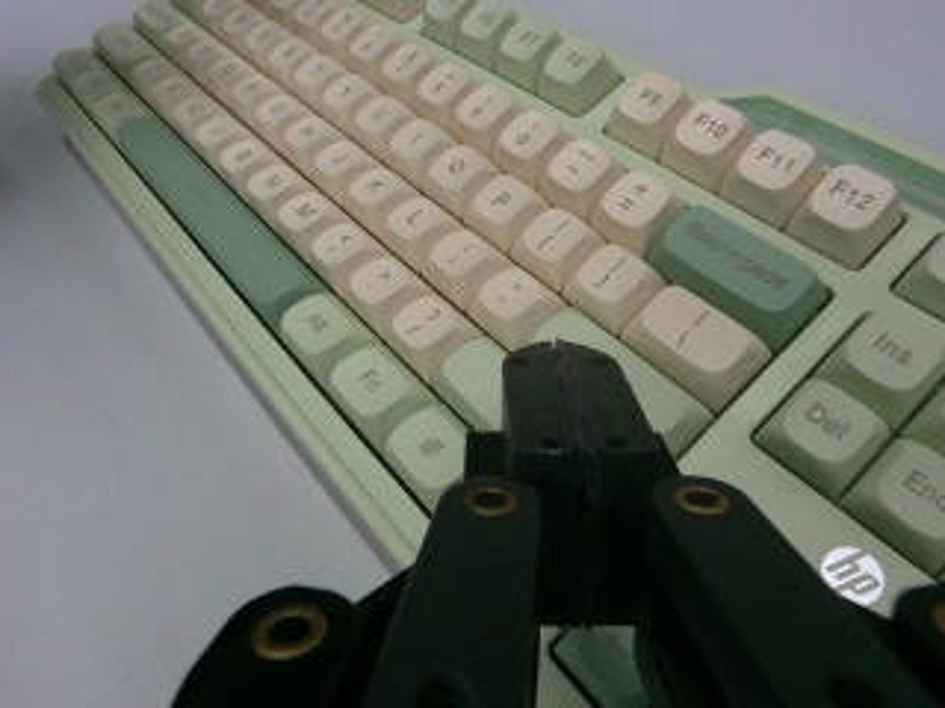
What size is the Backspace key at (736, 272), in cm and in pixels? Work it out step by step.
True span ≈ 3.6 cm
Endpoints: (669, 227), (806, 319)
Span in the image = sqrt((806 - 669)^2 + (319 - 227)^2) = 165 px
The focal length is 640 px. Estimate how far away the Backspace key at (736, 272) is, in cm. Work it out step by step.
Distance from the camera = focal length * true span / span in the image = 640 * 3.6 / 165 = 14.0 cm
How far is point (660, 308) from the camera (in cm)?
13.9
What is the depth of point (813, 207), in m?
0.14
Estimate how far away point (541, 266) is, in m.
0.15
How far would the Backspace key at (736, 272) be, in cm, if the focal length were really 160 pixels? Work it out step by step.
Distance from the camera = focal length * true span / span in the image = 160 * 3.6 / 165 = 3.5 cm
